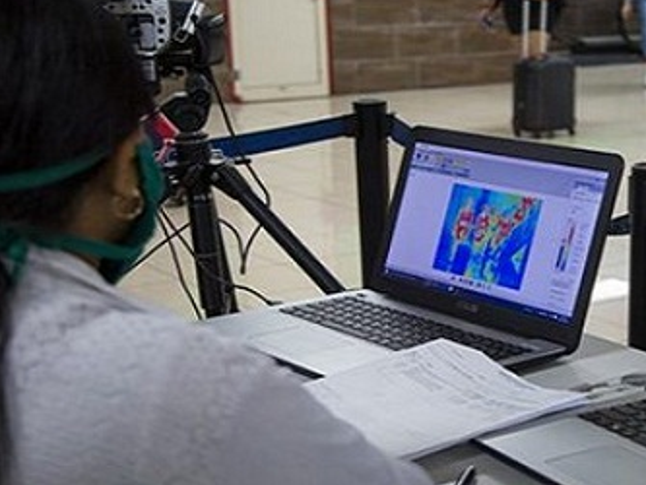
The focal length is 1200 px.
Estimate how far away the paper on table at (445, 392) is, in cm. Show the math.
Edges: (305, 383), (584, 401)
Physical size ≈ 33.0 cm
Apparent size = √((584 - 305)² + (401 - 383)²) = 280 px
Depth = focal length × physical size / apparent size = 1200 × 33.0 / 280 = 141.4 cm
